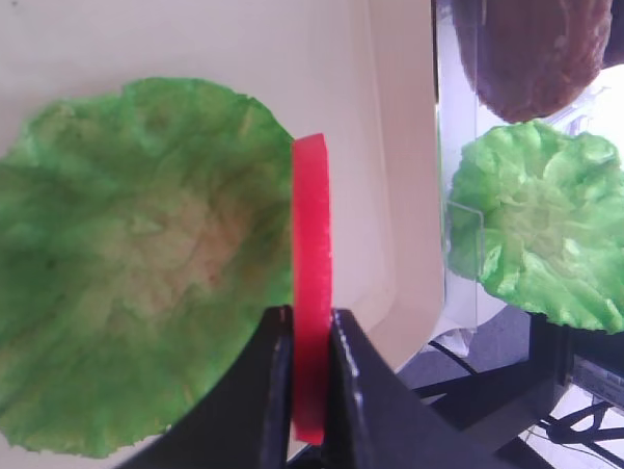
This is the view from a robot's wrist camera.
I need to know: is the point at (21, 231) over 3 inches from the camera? yes
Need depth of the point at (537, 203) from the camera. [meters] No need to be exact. 0.25
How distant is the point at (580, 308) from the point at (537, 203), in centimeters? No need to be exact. 6
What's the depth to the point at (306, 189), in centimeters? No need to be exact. 11
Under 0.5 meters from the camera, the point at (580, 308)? yes
